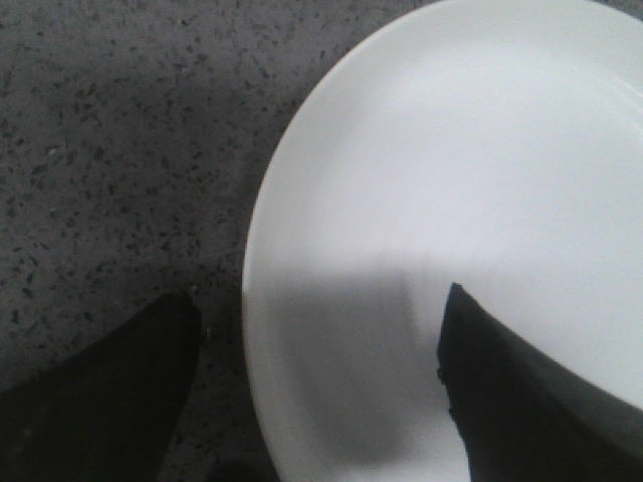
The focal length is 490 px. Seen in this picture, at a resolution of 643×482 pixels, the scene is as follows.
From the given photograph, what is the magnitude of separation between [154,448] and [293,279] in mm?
54

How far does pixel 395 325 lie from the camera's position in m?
0.150

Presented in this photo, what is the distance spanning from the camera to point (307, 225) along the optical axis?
0.457 feet

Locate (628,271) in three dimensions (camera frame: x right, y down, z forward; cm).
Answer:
(10.5, 1.8, 17.0)

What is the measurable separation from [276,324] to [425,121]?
78mm

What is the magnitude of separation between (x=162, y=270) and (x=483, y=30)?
0.120 m

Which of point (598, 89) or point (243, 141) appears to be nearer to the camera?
point (243, 141)

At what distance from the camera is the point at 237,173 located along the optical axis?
14.7 centimetres

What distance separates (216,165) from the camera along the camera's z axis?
0.479 ft

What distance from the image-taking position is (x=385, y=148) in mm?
152

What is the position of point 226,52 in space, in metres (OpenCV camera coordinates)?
(-0.029, -0.051, 0.152)

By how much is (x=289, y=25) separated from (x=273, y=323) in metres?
0.093

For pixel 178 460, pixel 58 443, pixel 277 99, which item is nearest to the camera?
pixel 58 443

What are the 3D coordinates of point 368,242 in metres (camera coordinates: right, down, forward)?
(0.014, 0.007, 0.150)

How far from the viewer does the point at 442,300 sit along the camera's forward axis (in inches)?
6.05

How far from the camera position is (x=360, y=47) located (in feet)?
0.449

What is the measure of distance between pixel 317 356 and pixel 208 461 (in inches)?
1.56

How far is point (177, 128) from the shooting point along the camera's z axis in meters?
0.145

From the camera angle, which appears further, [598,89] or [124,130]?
[598,89]

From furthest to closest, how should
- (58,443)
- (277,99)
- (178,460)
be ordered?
(277,99), (178,460), (58,443)

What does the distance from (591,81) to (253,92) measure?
4.47 inches

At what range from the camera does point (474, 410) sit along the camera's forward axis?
0.323 ft
